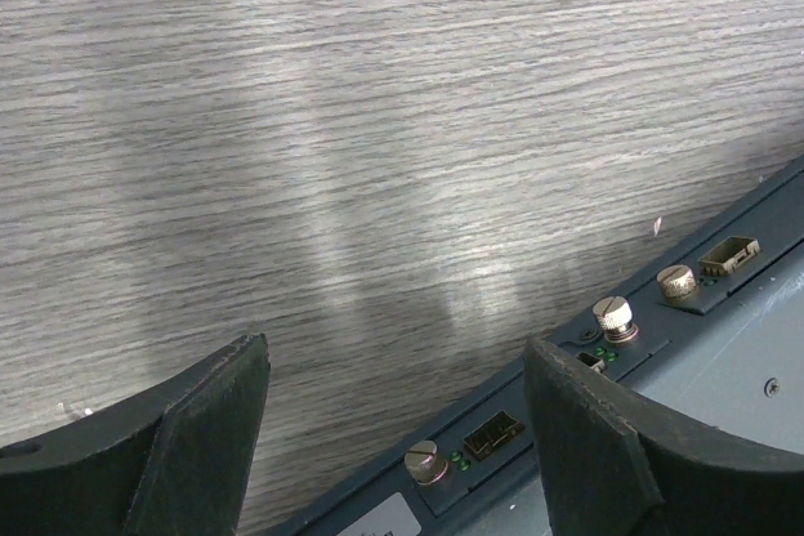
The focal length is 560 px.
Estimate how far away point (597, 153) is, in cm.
17.9
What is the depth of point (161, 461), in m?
0.084
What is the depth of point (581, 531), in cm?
10.1
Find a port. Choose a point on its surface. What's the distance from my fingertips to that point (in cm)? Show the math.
Where the fingertips would meet: pixel (393, 347), depth ~ 14.9 cm
Port: pixel (504, 428), depth ~ 15.2 cm
Forward = object depth - fingertip depth = 15.2 - 14.9 = 0.3 cm
Right of the fingertips ~ 3.0 cm
Down from the fingertips ~ 2.3 cm
Distance = sqrt(forward**2 + right**2 + down**2) = sqrt(0.3**2 + 3.0**2 + 2.3**2) = 3.8 cm
